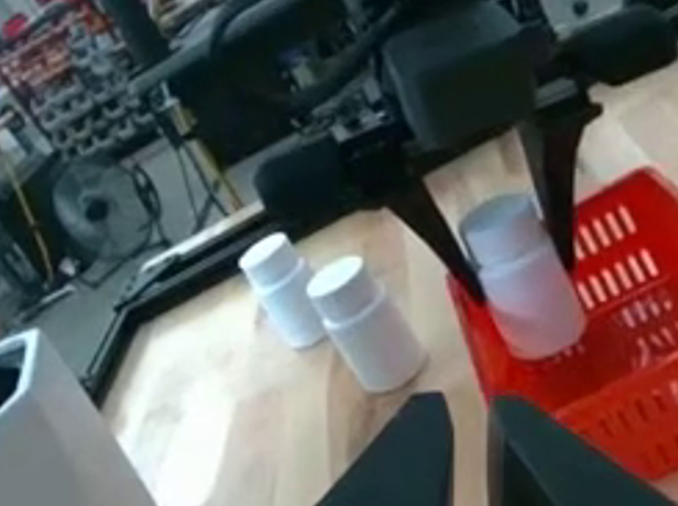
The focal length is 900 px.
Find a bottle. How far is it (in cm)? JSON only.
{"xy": [529, 291], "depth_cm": 40.8}
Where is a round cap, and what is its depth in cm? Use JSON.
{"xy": [499, 228], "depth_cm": 40.6}
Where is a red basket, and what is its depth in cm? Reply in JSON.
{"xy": [665, 388], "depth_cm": 32.1}
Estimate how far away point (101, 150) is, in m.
3.80
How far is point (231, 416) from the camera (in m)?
0.58
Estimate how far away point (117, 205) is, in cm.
388.2
